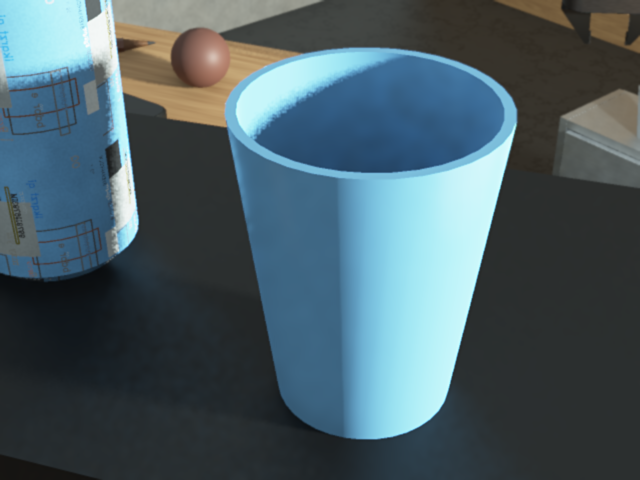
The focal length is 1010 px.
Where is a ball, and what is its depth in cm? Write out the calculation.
Location: (200, 57)
Edge pixels: (200, 27), (200, 87)
Size in the image = 87 - 27 = 60 px
Physical size ~ 3.9 cm
Depth = focal length * physical size / size in the image = 1010 * 3.9 / 60 = 65.7 cm
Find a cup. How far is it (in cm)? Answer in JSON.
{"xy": [367, 238], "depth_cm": 24.4}
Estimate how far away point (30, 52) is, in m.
0.306
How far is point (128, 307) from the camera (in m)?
0.346
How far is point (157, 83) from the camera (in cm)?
69.1
